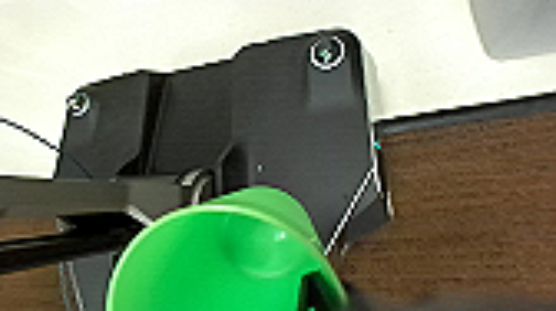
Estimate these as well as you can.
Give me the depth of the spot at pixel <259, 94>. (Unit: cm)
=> ~50.1 cm
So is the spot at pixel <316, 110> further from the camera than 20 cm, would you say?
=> yes
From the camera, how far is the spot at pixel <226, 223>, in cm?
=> ~18.0 cm
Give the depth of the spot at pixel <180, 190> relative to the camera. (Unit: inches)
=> ~15.4 in
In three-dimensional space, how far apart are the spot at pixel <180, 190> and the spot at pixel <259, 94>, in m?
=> ~0.209 m
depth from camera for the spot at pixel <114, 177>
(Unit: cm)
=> ~56.1 cm
